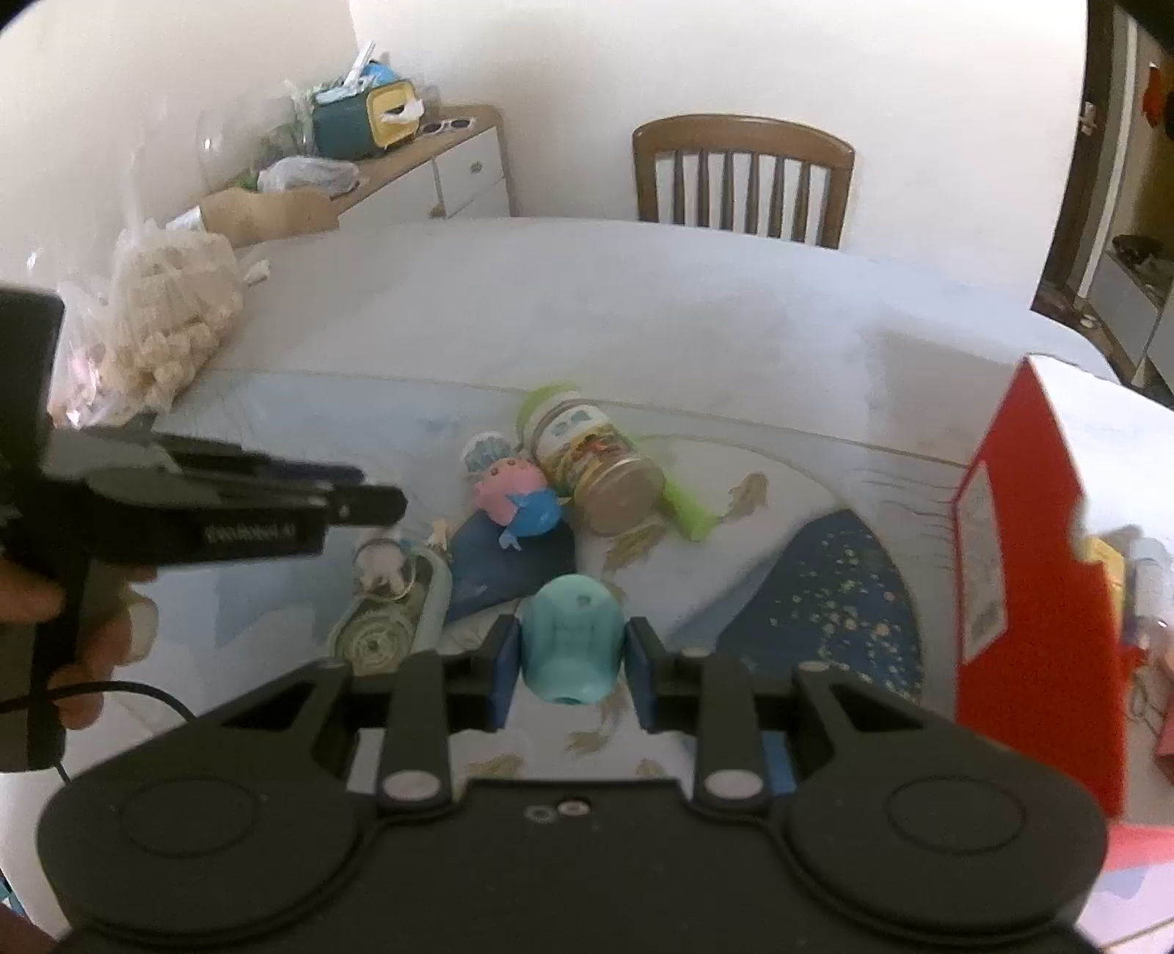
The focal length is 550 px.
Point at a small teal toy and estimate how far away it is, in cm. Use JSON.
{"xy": [572, 624], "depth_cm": 13.1}
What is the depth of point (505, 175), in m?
1.101
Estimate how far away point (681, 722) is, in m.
0.099
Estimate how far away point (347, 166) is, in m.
0.652
